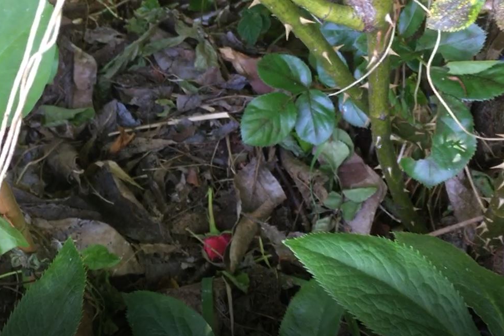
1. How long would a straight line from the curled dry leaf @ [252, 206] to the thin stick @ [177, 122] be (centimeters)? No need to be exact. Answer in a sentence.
Measured point to point, the curled dry leaf @ [252, 206] and the thin stick @ [177, 122] are 10cm apart.
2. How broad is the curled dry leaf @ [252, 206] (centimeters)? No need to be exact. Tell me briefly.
For the curled dry leaf @ [252, 206], the width is 3cm.
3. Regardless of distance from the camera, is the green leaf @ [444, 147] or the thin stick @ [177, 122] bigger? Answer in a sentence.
If the green leaf @ [444, 147] and the thin stick @ [177, 122] were placed side by side, the bigger would be the thin stick.
